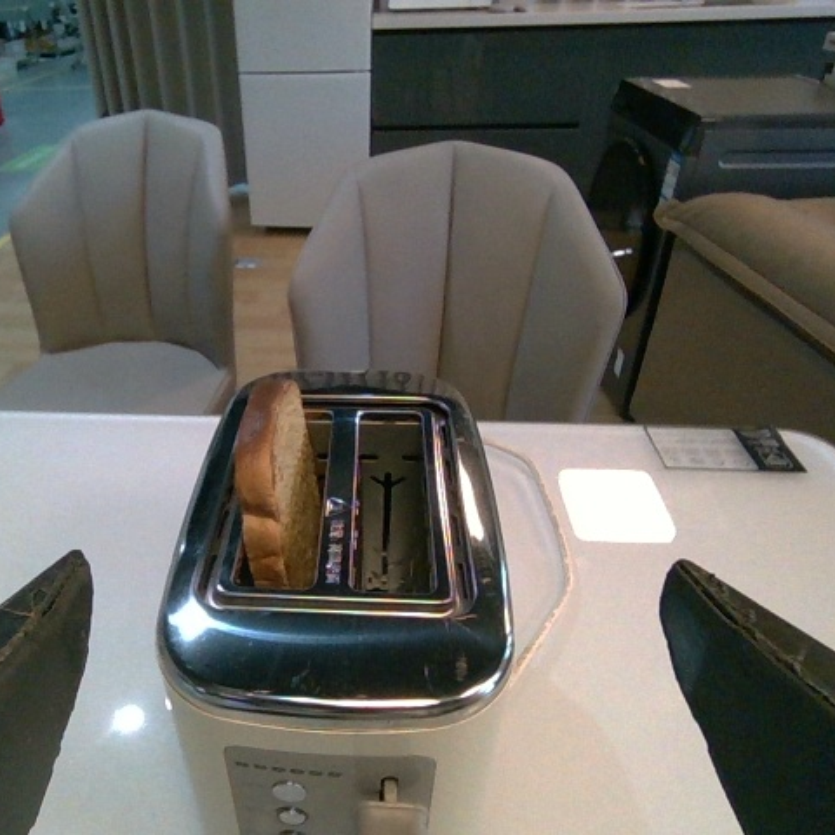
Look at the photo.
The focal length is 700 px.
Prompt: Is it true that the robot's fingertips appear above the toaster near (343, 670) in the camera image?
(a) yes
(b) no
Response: (a) yes

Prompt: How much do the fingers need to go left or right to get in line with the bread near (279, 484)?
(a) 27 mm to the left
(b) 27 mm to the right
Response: (a) 27 mm to the left

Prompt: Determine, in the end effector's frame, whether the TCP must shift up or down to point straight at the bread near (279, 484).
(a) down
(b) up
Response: (a) down

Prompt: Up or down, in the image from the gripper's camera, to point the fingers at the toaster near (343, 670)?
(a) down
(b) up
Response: (a) down

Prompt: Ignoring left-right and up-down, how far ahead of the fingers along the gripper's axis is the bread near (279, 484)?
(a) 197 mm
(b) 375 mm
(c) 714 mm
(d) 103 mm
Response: (a) 197 mm

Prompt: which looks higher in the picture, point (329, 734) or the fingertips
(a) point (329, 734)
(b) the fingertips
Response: (b) the fingertips

